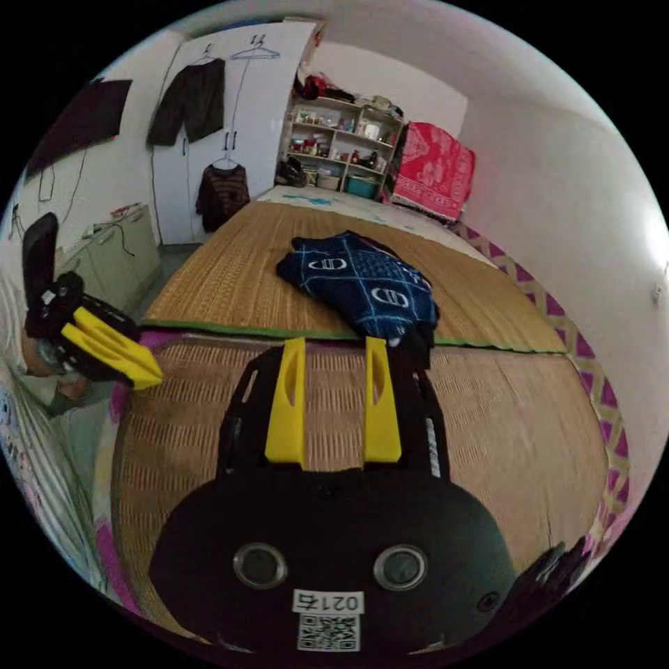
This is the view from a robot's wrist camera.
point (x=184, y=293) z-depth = 317 millimeters.
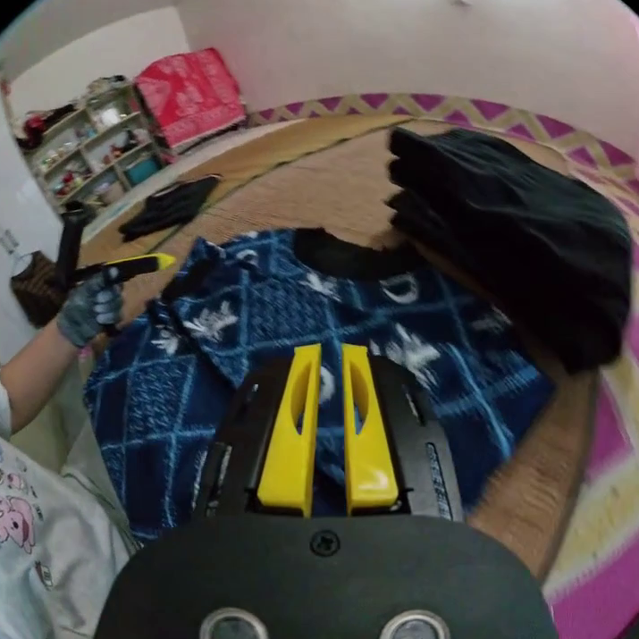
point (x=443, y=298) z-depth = 269 millimeters.
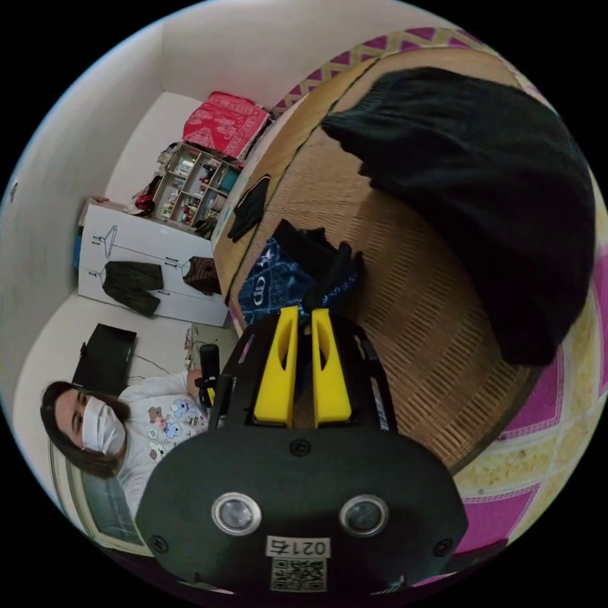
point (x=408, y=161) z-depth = 115 millimeters.
